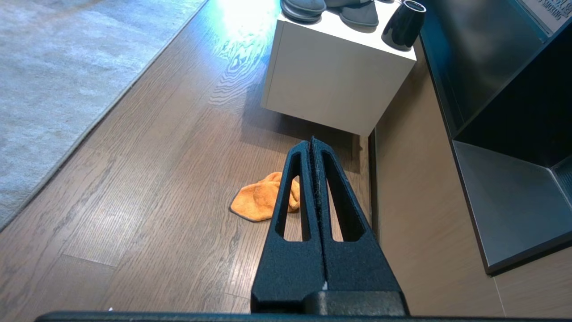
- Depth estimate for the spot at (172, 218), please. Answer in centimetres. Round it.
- 76 cm
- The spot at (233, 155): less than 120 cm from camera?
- yes
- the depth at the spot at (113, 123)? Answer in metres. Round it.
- 0.91 m
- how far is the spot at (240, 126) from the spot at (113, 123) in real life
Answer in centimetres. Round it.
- 40 cm
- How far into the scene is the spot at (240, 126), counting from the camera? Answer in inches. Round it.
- 40 in
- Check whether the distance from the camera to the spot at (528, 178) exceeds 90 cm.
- no
